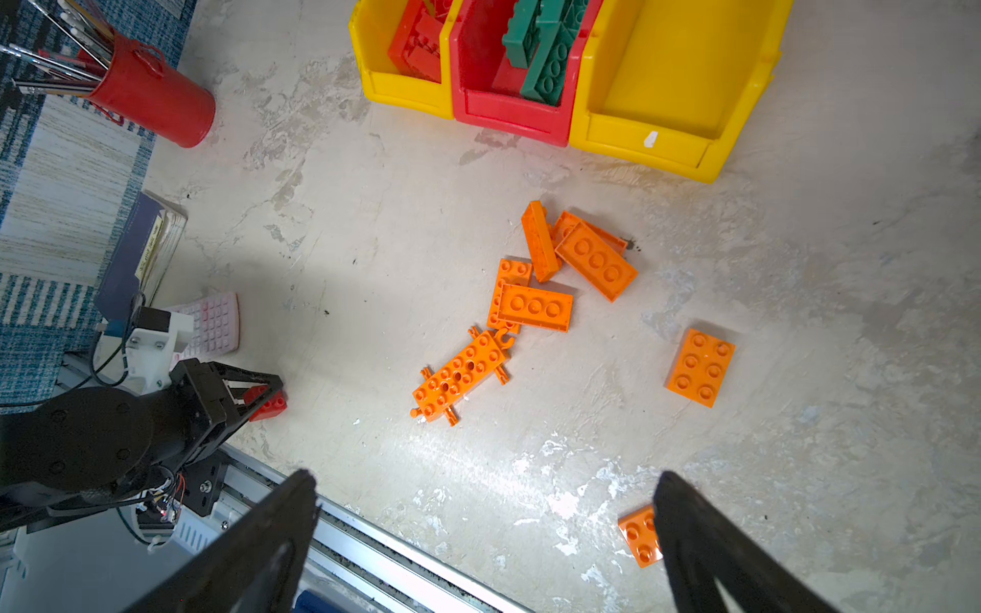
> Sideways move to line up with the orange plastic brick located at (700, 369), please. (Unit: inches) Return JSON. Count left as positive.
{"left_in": -6.5}
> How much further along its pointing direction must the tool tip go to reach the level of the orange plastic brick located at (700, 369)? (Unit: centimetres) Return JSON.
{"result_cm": 14.8}
